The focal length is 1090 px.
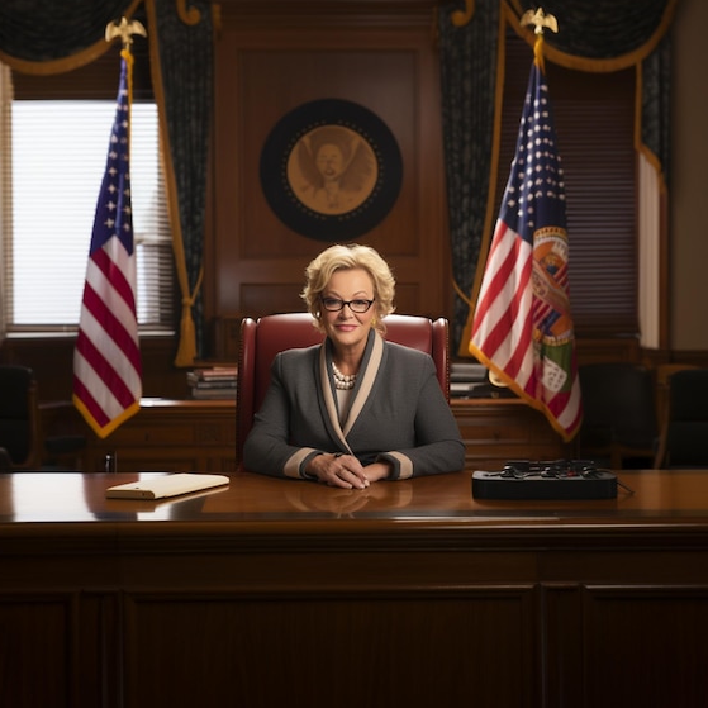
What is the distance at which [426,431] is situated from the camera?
297 centimetres

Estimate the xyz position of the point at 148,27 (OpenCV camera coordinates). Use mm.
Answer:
(-1262, -2010, 6710)

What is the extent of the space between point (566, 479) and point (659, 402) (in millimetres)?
4489

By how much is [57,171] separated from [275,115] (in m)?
1.47

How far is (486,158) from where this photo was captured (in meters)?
6.81

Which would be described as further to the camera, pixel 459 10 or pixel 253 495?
pixel 459 10

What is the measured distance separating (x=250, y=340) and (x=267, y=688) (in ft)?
4.73

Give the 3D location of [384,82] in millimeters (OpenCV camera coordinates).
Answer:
(192, -1711, 6905)

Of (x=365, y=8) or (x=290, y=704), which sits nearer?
(x=290, y=704)

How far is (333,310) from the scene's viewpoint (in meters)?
2.94

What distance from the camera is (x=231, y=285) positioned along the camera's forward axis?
6906 mm

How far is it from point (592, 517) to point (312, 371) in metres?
1.10

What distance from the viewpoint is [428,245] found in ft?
22.8

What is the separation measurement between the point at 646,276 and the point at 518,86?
147cm

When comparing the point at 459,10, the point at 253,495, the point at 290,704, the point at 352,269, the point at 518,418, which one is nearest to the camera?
the point at 290,704

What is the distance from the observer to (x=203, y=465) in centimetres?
505

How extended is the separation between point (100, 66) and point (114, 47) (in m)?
0.16

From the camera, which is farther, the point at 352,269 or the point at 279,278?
the point at 279,278

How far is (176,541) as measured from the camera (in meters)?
2.07

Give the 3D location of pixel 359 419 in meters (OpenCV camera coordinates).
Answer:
(0.01, 0.18, 2.92)

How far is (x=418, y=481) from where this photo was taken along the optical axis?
105 inches

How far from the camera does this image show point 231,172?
22.6ft

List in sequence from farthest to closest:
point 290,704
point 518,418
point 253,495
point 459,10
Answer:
1. point 459,10
2. point 518,418
3. point 253,495
4. point 290,704
